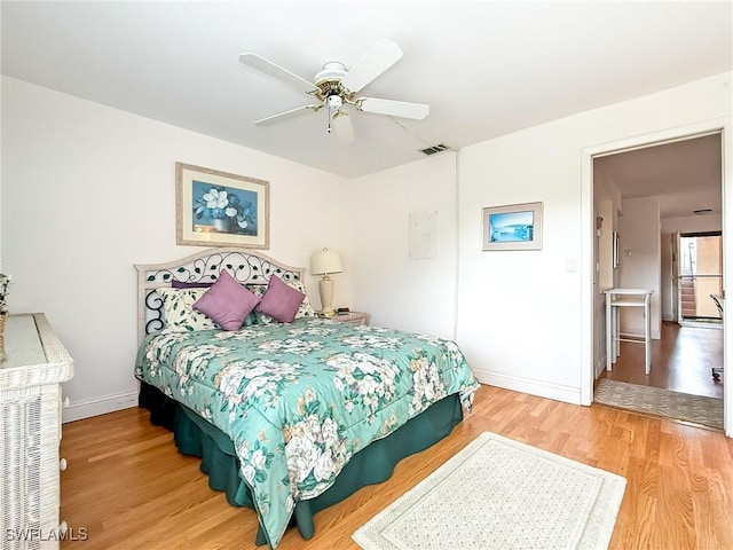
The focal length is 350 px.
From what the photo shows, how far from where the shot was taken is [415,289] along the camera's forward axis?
4262 mm

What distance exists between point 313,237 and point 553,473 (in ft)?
11.1

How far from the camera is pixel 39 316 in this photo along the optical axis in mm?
2316

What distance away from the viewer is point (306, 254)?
4.36 meters

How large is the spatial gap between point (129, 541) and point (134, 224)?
237 cm

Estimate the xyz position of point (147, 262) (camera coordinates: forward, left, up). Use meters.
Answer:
(3.09, 1.91, 0.10)

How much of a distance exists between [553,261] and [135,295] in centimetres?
367

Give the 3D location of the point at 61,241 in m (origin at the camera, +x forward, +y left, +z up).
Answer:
(2.66, 2.29, 0.25)

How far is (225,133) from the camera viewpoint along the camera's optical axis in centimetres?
337

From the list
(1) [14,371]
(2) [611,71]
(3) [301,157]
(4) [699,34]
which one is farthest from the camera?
(3) [301,157]

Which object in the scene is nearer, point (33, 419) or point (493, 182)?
point (33, 419)

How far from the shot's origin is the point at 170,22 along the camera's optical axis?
73.5 inches

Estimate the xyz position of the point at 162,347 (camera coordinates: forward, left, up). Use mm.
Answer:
(2527, 1456, -518)

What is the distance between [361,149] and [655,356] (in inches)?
184

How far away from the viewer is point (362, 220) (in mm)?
4820

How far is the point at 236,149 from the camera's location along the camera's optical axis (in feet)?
12.0

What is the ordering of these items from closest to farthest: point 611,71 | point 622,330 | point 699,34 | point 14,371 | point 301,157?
point 14,371 → point 699,34 → point 611,71 → point 301,157 → point 622,330

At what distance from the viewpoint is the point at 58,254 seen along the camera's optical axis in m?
2.64

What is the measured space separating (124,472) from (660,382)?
15.2ft

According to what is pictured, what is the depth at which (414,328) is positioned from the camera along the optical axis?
428cm

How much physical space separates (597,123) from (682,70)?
610 millimetres

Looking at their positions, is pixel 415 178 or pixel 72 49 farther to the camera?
pixel 415 178

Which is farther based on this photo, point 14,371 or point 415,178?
point 415,178
